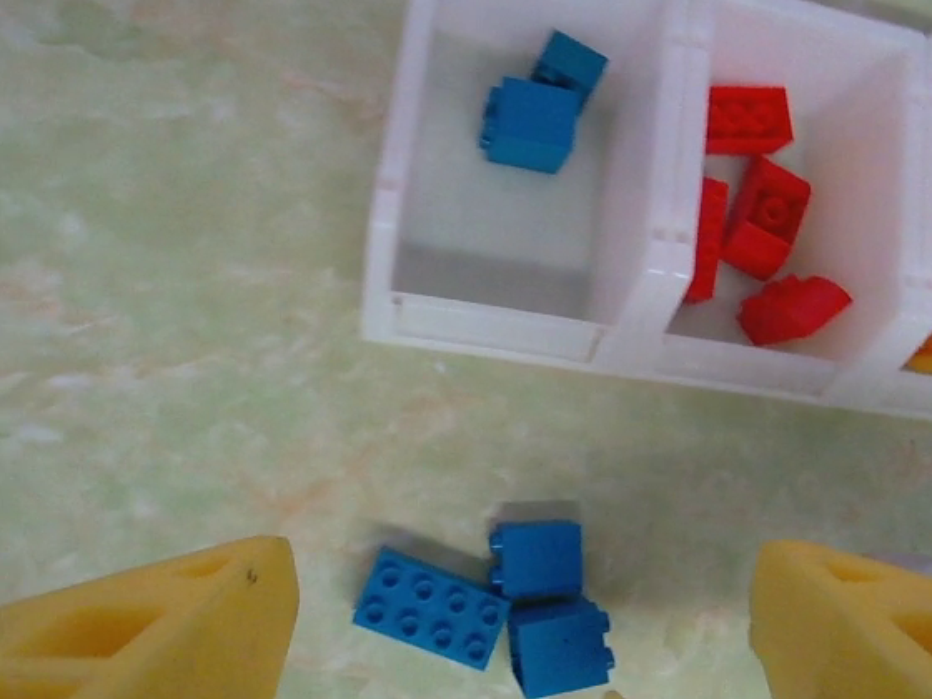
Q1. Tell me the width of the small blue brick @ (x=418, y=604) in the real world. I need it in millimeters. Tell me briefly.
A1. The small blue brick @ (x=418, y=604) has a width of 33 mm.

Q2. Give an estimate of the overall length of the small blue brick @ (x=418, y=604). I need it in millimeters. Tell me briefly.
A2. The real-world length of the small blue brick @ (x=418, y=604) comes to approximately 63 mm.

